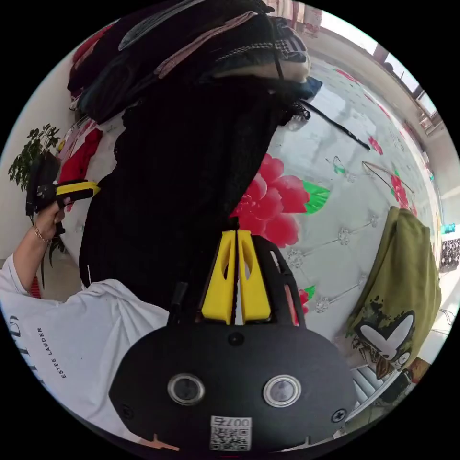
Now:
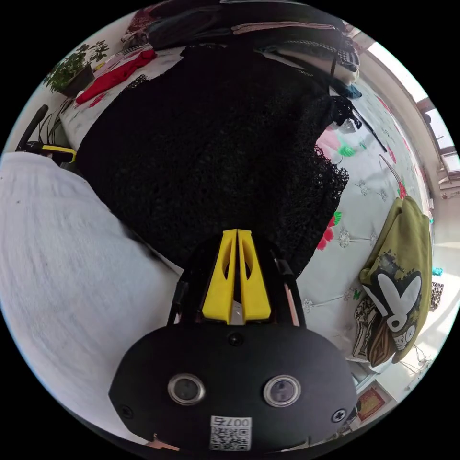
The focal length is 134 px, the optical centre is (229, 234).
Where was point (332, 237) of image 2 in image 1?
[307, 310]
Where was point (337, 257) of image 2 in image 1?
[316, 321]
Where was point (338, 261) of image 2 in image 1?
[318, 323]
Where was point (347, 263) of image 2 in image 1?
[329, 320]
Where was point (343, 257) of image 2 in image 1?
[323, 318]
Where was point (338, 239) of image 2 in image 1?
[314, 308]
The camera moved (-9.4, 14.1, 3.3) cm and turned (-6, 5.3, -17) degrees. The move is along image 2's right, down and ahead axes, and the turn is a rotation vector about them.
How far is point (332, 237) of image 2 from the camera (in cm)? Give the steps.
Match in image 1: (307, 310)
Lens distortion: too large to triangulate
Estimated depth ~ 18.7 cm
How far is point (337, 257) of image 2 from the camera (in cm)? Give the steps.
Match in image 1: (316, 321)
Lens distortion: too large to triangulate
Estimated depth ~ 18.8 cm
